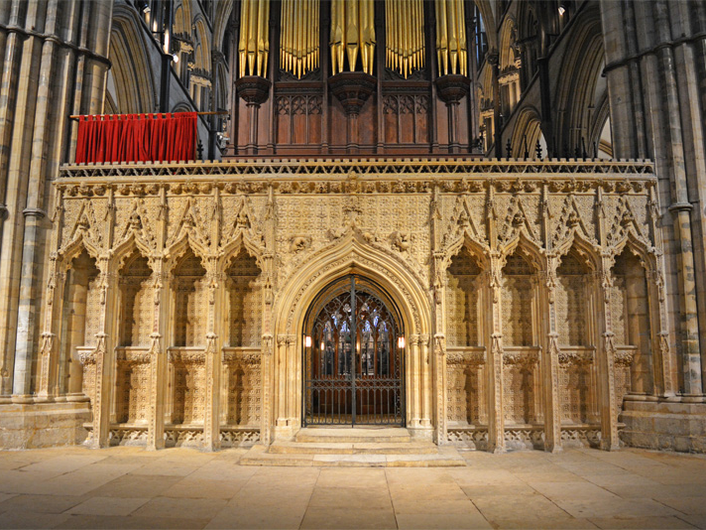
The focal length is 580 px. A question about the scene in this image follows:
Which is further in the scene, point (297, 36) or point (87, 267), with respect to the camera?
point (297, 36)

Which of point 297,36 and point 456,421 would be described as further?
point 297,36

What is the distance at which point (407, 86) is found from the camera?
15.0 m

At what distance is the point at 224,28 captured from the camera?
26.4 metres

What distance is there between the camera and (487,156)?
29.9 meters

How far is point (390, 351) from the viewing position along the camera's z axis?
12511mm

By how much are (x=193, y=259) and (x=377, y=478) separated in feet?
20.0

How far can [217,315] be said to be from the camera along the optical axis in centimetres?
1116

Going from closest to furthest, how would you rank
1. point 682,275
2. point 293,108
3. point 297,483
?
point 297,483 → point 682,275 → point 293,108

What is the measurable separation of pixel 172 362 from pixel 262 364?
2018 millimetres

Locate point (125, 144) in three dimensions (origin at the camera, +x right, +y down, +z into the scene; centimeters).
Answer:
(-480, -254, 1212)

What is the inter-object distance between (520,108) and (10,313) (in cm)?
1946

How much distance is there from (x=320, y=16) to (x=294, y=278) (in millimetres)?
8093

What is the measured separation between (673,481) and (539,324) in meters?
4.04

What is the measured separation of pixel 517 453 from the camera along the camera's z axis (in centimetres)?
1045

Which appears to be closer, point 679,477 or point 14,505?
point 14,505

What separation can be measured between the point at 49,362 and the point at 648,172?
477 inches

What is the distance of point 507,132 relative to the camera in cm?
2510

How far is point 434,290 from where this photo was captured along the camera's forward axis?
36.1 ft

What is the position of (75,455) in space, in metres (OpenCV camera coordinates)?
(-4.78, 3.27, 9.91)

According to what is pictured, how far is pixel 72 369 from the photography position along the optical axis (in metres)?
11.4

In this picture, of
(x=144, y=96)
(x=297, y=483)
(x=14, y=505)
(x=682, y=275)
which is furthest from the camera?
(x=144, y=96)

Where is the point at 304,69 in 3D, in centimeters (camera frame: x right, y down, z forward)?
(-126, -512, 1511)
